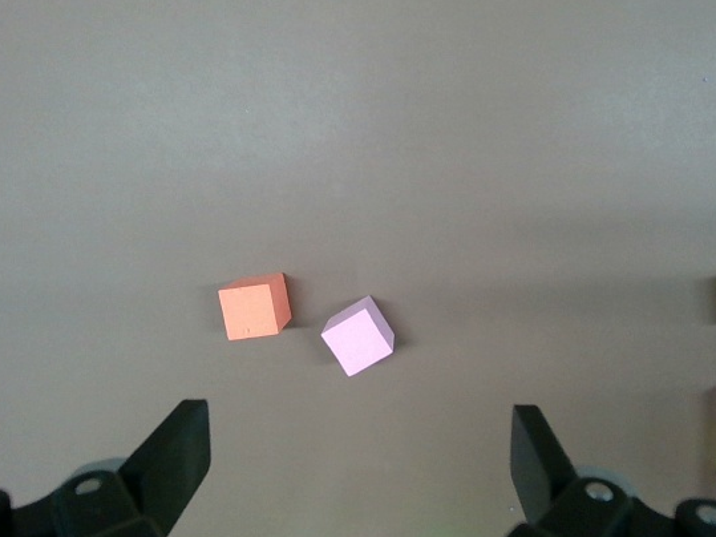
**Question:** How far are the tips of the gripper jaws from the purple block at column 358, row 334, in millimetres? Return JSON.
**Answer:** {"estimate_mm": 419}

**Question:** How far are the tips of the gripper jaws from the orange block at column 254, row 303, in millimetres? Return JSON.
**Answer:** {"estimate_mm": 442}

